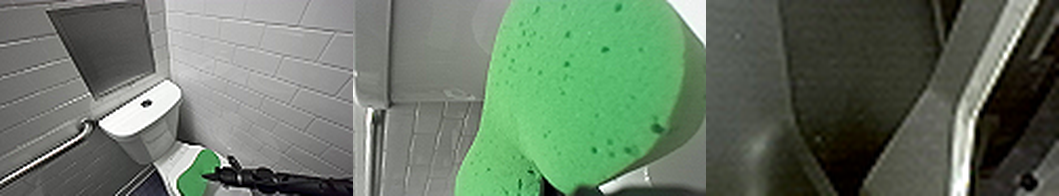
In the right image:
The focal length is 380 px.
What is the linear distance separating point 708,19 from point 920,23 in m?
0.202

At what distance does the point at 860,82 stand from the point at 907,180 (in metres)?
0.133

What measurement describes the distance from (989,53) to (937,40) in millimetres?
206

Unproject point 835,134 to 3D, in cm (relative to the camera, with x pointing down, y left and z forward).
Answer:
(2.8, 3.6, 29.5)

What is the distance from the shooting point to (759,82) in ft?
0.758

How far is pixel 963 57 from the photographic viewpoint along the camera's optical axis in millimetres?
185

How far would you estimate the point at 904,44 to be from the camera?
13.79 inches

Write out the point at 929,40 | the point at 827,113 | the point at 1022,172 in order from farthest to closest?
the point at 929,40 > the point at 827,113 > the point at 1022,172

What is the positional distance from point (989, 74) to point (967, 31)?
0.022m

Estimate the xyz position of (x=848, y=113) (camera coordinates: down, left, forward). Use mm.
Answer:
(12, 27, 304)

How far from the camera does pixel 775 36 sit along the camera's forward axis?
0.240 meters

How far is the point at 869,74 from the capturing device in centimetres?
32.2

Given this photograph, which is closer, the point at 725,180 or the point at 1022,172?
the point at 1022,172

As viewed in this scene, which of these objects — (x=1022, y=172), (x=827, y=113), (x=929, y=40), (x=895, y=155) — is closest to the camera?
(x=1022, y=172)

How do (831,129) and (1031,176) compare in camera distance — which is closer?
(1031,176)

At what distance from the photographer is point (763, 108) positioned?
231 mm

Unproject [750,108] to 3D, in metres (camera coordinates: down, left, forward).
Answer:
(0.006, 0.078, 0.227)

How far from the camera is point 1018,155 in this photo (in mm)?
171

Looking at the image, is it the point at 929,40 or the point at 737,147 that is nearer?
the point at 737,147

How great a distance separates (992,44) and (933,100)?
4.1 centimetres

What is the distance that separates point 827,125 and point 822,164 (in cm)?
2.9

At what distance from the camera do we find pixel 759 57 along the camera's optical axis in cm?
23.2

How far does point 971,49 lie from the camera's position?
18.1 cm
